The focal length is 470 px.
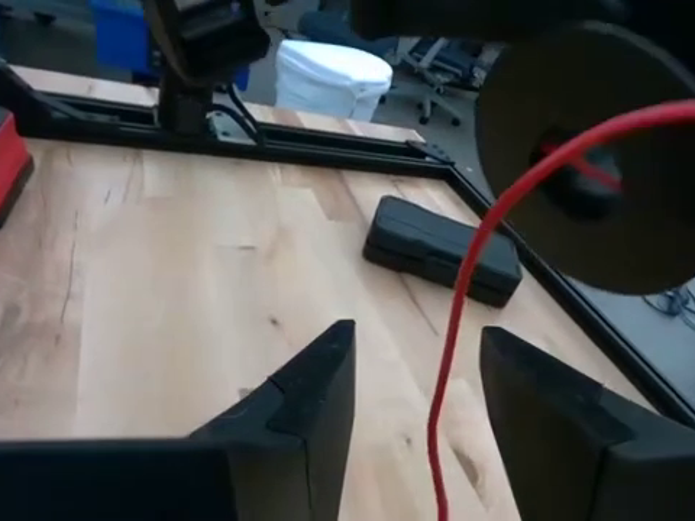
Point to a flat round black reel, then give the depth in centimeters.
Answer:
(632, 152), 9.4 centimeters

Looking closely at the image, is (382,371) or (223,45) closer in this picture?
(223,45)

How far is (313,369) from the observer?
79mm

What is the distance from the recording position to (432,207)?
1.975ft

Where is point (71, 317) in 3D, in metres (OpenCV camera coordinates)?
(-0.182, 0.038, 0.320)

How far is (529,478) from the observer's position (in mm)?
78

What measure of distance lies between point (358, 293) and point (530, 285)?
8.60 inches

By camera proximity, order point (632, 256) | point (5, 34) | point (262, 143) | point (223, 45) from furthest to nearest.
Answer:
point (5, 34) → point (262, 143) → point (223, 45) → point (632, 256)

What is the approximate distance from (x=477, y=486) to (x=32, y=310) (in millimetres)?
311

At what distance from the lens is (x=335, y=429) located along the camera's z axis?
7.8 cm

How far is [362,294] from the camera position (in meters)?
0.423

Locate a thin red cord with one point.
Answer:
(455, 317)

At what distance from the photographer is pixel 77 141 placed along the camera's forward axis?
493 millimetres

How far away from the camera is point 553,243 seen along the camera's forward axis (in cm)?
12.6

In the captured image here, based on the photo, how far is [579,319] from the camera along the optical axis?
478mm

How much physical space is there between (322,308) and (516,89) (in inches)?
11.77

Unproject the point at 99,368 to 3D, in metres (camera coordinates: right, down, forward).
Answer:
(-0.152, 0.066, 0.296)

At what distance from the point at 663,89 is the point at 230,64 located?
122 millimetres

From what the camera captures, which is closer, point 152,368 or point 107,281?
point 152,368
